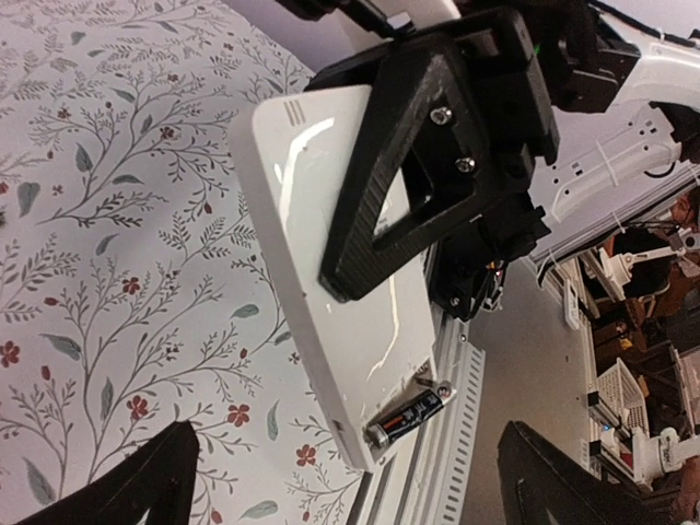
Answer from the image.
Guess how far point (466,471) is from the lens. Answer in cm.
about 34.6 centimetres
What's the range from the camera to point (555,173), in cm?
about 38.3 centimetres
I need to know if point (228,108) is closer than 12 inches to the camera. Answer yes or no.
no
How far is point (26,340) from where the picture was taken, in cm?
about 17.7 centimetres
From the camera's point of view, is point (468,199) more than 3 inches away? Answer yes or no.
yes
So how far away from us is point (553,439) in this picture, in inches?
about 18.8 inches
